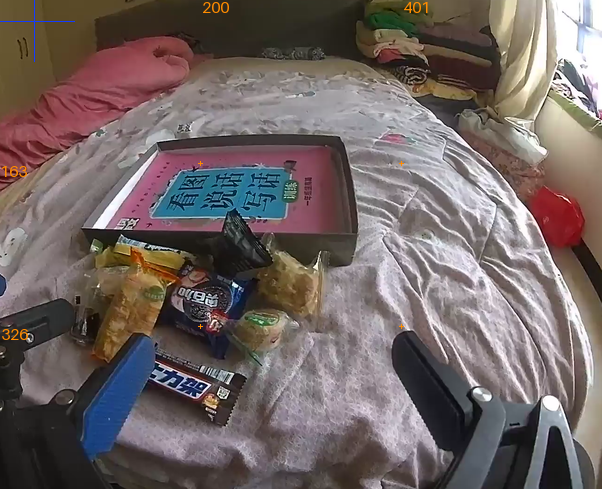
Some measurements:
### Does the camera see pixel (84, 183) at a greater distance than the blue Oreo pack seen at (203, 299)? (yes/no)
Yes

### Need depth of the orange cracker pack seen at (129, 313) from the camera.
18.5 centimetres

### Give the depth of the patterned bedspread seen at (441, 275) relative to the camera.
26.9 centimetres

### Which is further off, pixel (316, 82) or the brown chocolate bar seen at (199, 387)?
Pixel (316, 82)

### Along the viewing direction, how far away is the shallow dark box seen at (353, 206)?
28.3 centimetres

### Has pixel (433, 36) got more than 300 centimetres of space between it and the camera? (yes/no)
No

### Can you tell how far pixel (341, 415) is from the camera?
16.6 centimetres

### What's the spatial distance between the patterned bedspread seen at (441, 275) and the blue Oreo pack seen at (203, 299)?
22.9 centimetres

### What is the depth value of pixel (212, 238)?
25.0 centimetres

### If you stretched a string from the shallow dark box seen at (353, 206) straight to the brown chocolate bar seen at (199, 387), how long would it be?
21.5 centimetres

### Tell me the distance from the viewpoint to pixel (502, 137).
107.1 centimetres

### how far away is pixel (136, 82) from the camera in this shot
68.0 centimetres

